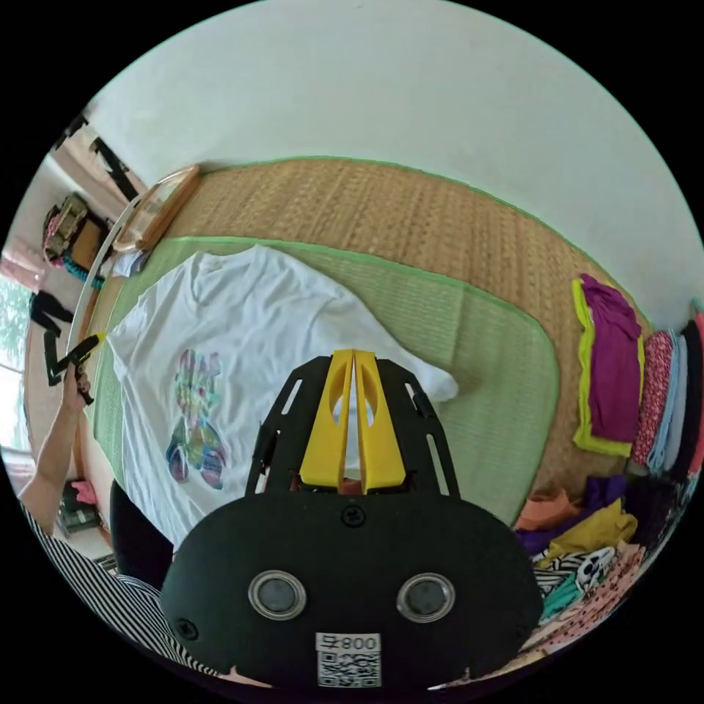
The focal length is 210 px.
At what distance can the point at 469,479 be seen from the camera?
23.1 cm

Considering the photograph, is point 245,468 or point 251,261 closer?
point 245,468

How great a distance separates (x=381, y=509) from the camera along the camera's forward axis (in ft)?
0.151

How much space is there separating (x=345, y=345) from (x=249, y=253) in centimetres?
24.7

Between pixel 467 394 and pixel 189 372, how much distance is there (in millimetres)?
446

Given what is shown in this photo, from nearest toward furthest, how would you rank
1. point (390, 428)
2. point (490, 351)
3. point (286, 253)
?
point (390, 428)
point (490, 351)
point (286, 253)

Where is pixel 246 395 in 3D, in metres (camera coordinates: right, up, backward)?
(-0.161, -0.054, -0.277)

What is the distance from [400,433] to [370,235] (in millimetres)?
319

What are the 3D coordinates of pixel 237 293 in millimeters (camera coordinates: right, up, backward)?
(-197, 109, -303)

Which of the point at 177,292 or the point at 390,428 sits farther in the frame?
the point at 177,292

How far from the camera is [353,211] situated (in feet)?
1.008

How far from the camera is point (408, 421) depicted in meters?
0.077

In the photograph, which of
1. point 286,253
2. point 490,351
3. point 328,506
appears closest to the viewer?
point 328,506

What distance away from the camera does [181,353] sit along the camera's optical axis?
30.1cm

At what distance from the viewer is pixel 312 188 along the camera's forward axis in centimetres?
32.6

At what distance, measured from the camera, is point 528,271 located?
270 mm

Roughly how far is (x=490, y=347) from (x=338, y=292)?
0.232 meters

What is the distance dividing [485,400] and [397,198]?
0.369m

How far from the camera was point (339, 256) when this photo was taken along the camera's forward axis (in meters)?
0.296

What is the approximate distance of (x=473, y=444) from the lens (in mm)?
238

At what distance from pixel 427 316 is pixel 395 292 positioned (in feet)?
0.184

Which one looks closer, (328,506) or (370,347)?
(328,506)

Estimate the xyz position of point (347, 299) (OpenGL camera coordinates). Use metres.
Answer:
(-0.011, 0.083, -0.280)
